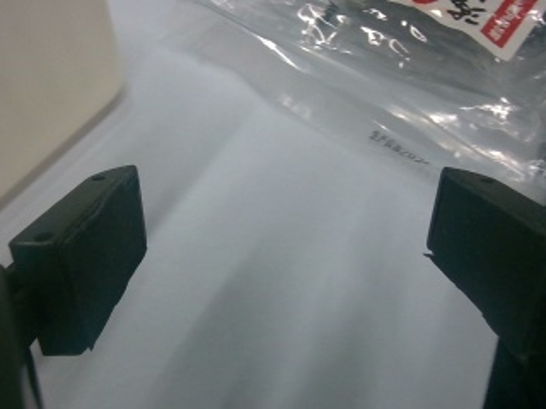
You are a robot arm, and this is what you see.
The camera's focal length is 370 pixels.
How far away does the point at (290, 283) sit from the point where this was shot? Measure in centimeters. Roughly is fine.
Answer:
about 13 cm
How far is the point at (118, 353) from where the picture was taken? Measure in centimeters. Roughly is fine.
Answer:
about 11 cm
I'd like the distance from the camera to the point at (65, 321). Measure in centimeters. Roughly is fine.
Answer:
about 7 cm
Which is closer to where the photo was taken from, the point at (458, 162) or the point at (110, 331)?
Answer:
the point at (110, 331)
How far off is the point at (65, 321) from the point at (290, 283)? Measure in centimeters. Roughly is fine.
Answer:
about 7 cm
